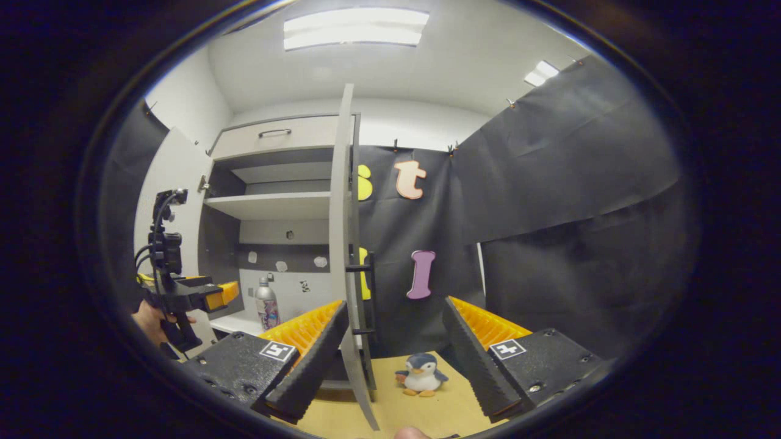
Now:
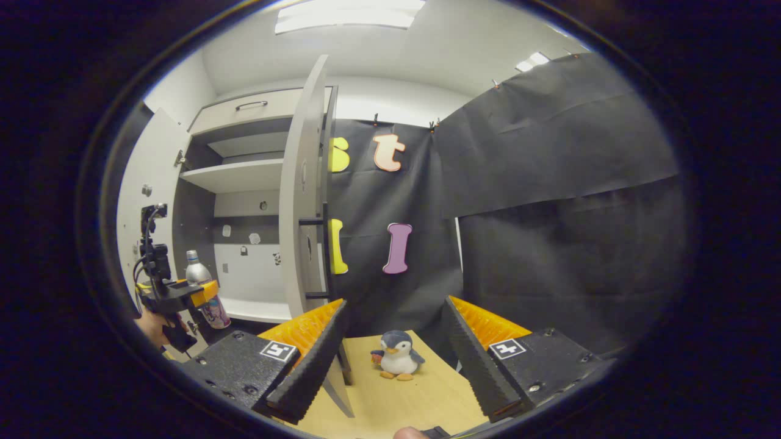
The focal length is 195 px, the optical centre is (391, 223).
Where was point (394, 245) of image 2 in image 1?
[418, 271]
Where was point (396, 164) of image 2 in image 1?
[418, 192]
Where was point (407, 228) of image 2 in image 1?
[431, 255]
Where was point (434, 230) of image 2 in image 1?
[457, 256]
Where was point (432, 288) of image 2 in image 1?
hidden
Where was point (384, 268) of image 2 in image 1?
[408, 294]
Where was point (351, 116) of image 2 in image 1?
[372, 142]
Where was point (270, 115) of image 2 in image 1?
[295, 145]
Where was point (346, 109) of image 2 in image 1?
[366, 134]
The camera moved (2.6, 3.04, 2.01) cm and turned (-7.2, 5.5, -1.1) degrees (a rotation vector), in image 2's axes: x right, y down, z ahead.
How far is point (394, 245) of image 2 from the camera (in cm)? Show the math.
Same point in image 1: (418, 271)
Lens distortion: too large to triangulate
Depth by eye ≈ 97.6 cm
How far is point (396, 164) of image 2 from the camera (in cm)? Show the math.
Same point in image 1: (418, 192)
Lens distortion: too large to triangulate
Depth by eye ≈ 103.3 cm
